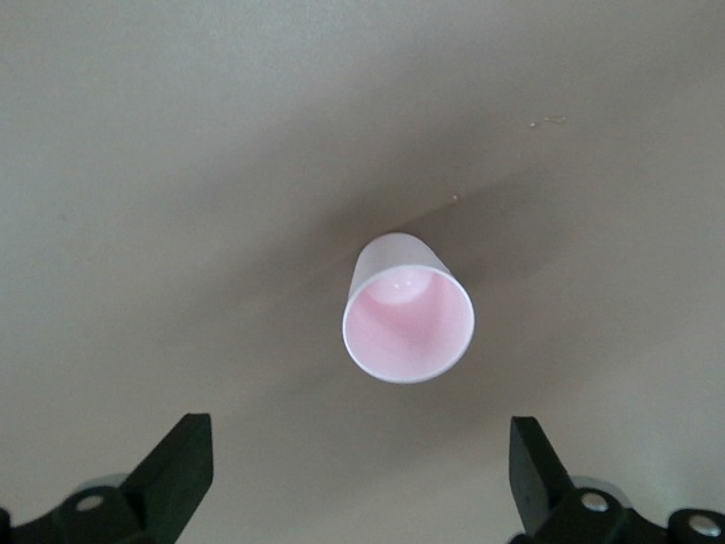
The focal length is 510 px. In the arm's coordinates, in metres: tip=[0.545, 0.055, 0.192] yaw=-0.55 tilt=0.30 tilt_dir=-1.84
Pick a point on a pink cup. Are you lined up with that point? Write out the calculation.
Pink cup: pixel (410, 316)
Where the gripper would land: (354, 219)
Gap right in the picture ≈ 0.035 m
Gap up in the picture ≈ -0.067 m
Picture right, in the arm's axes = (cos(yaw), sin(yaw)) = (cos(-0.55), sin(-0.55)) = (0.853, -0.523)
Picture up, in the arm's axes = (-sin(yaw), cos(yaw)) = (0.523, 0.853)
Move = gap right × picture right + gap up × picture up = 0.035 × (0.853, -0.523) + (-0.067) × (0.523, 0.853) = (-0.005, -0.075) m
Goal = tip + move = (0.545, 0.055) + (-0.005, -0.075) = (0.540, -0.020) m
Distance to move = √((-0.005)² + (-0.075)²) = 0.075 m
Lined up (within 0.02 m)? 0.075 ≥ 0.02, so no
